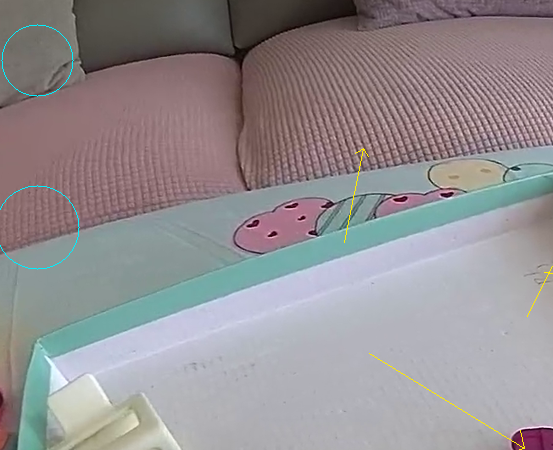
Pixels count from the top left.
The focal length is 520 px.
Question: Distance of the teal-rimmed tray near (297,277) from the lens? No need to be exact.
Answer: 24 centimeters

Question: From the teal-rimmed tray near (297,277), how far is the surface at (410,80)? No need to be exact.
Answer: 32 centimeters

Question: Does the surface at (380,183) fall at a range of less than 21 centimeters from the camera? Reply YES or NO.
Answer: NO

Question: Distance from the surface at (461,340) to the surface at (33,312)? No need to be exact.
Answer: 24 centimeters

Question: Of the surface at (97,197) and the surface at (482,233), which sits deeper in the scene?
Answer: the surface at (97,197)

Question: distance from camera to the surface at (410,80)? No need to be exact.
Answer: 49 centimeters

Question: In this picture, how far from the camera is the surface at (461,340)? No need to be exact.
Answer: 21 centimeters

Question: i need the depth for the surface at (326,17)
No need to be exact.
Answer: 84 centimeters

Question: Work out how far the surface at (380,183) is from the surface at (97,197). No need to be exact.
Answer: 24 centimeters

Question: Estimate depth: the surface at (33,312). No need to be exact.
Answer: 29 centimeters

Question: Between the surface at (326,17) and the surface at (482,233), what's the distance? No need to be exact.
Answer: 68 centimeters

